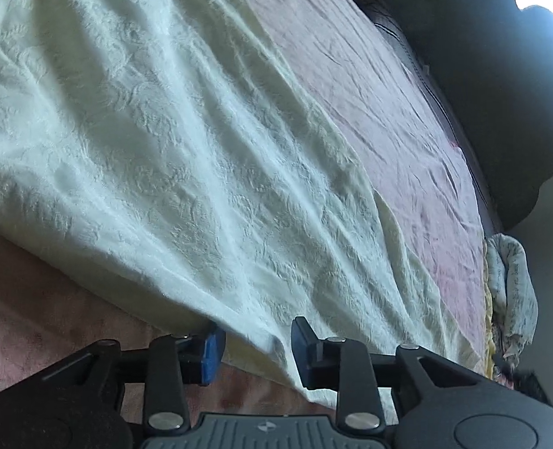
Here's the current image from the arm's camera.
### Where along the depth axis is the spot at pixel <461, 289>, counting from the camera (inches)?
Roughly 19.5 in.

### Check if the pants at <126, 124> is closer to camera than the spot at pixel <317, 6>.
yes

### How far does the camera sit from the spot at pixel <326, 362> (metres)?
Approximately 0.096 m.

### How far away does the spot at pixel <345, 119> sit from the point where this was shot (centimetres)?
32.8 cm.

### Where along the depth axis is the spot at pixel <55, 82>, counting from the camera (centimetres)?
About 11.1 cm.

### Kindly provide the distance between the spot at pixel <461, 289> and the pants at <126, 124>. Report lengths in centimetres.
They're about 54.6 cm apart.

